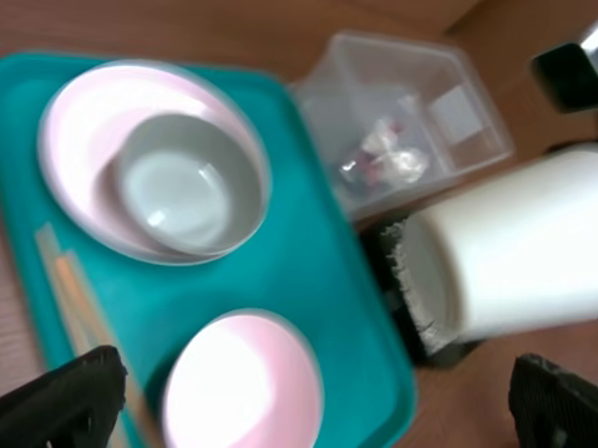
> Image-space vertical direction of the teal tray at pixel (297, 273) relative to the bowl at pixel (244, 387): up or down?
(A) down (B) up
B
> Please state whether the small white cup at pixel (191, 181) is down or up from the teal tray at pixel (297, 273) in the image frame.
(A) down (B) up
B
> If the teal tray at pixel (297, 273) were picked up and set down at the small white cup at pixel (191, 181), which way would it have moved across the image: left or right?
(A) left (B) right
A
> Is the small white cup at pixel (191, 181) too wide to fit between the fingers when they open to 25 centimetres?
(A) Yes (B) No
B
